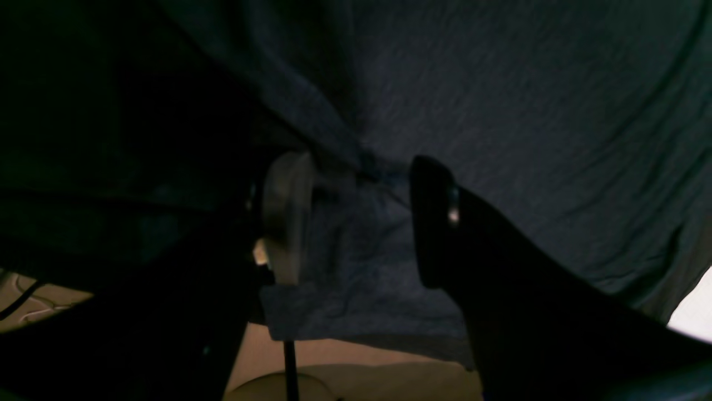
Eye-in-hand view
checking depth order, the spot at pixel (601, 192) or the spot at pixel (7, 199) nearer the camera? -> spot at pixel (7, 199)
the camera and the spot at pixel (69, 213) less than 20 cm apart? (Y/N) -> Y
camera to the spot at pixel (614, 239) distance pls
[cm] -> 22.2
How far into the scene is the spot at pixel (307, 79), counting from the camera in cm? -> 11.7
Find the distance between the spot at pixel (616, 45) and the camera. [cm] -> 14.9
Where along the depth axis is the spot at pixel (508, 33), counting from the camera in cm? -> 13.0
